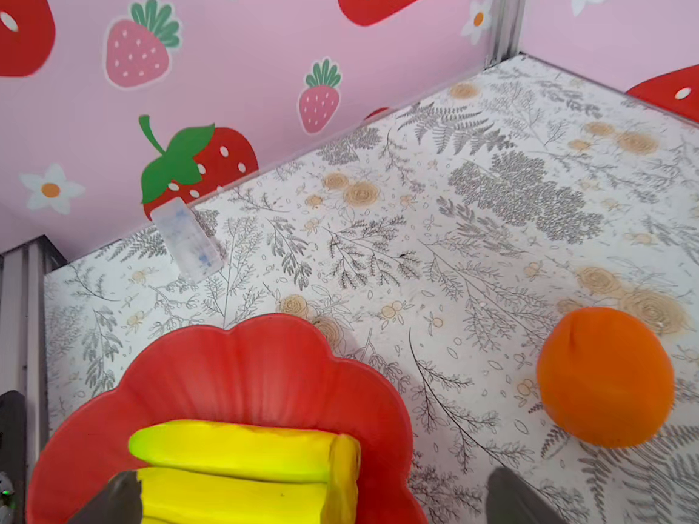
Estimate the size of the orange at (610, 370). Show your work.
Real size ~ 7.8 cm
Opposite edges: (577, 438), (637, 318)
Size in pixels = sqrt((637 - 577)**2 + (438 - 318)**2) = 134 px
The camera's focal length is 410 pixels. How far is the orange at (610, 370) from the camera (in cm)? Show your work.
Distance from the camera = focal length * real size / size in pixels = 410 * 7.8 / 134 = 23.9 cm
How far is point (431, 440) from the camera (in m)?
0.29
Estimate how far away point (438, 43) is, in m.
0.61
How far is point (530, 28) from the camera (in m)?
0.61
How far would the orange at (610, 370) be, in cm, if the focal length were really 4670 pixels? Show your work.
Distance from the camera = focal length * real size / size in pixels = 4670 * 7.8 / 134 = 271.8 cm
